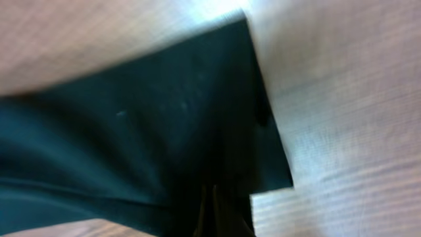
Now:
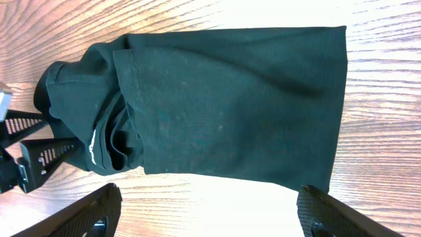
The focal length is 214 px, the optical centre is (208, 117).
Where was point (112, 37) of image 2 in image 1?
out of view
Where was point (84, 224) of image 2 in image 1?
on the gripper
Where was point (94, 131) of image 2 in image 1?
out of view
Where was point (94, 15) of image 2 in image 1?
out of view
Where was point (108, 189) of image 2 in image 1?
on the gripper
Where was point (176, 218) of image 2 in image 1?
out of view
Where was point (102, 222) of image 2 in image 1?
on the gripper
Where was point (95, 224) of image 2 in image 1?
on the gripper
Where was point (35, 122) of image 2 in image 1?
out of view
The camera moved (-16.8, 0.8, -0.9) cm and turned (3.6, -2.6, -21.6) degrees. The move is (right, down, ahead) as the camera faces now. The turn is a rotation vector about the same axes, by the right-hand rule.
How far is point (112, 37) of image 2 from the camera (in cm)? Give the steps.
Match in image 1: out of view, so can't triangulate
Depth ≈ 28.3 cm
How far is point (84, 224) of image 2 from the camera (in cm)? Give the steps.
Match in image 1: it moves with the camera, so can't triangulate
Depth ≈ 6.8 cm
